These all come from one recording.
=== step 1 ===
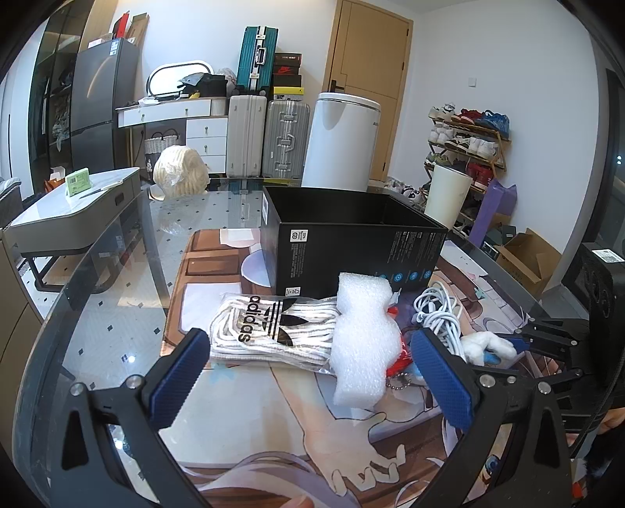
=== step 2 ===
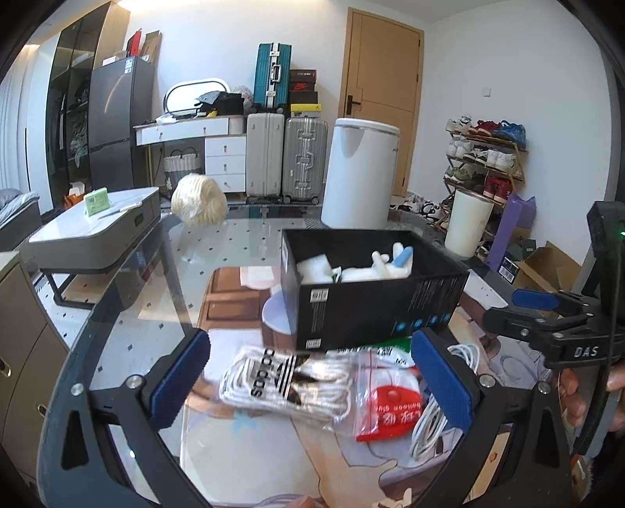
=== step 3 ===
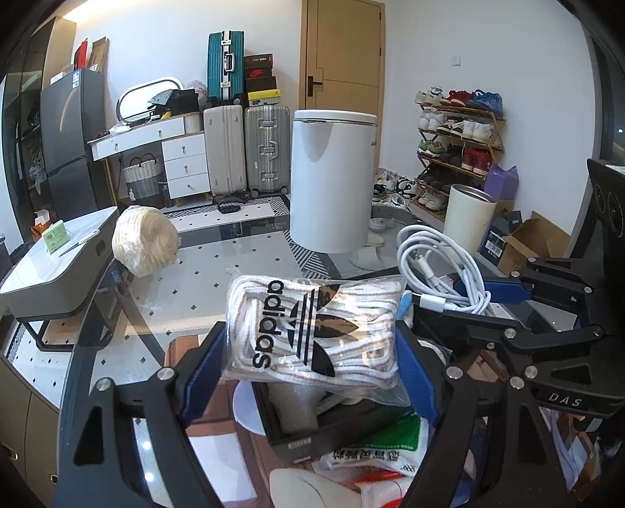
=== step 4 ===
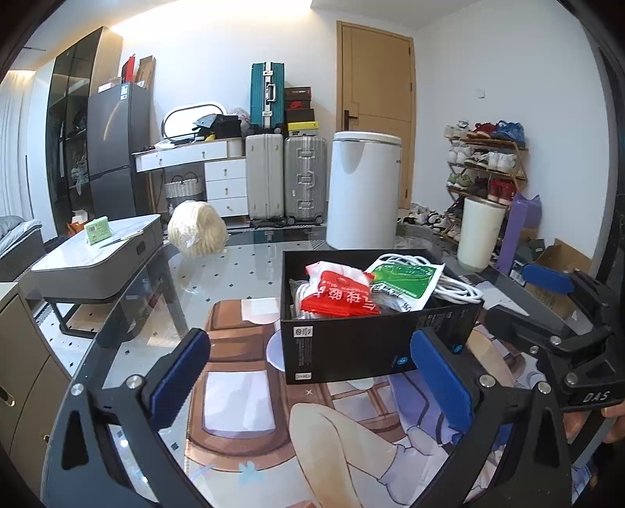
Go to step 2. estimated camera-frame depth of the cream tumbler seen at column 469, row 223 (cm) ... 37.3
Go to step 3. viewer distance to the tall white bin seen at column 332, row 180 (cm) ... 33.1
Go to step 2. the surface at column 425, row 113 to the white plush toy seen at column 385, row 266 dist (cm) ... 273.7
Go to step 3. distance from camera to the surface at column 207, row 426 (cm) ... 14.7
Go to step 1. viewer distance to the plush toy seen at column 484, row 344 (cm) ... 15.5
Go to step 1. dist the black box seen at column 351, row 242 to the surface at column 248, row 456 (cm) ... 16.5
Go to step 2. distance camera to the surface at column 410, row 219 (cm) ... 61.3
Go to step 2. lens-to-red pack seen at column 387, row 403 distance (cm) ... 14.2
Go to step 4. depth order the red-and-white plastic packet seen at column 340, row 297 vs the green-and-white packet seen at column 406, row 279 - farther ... green-and-white packet
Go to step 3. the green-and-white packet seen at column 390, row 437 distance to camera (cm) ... 13.6
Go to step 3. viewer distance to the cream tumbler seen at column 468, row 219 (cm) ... 31.0
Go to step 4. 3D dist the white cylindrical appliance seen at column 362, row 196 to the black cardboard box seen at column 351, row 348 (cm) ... 29.9
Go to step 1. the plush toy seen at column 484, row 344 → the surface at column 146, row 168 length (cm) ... 249.4
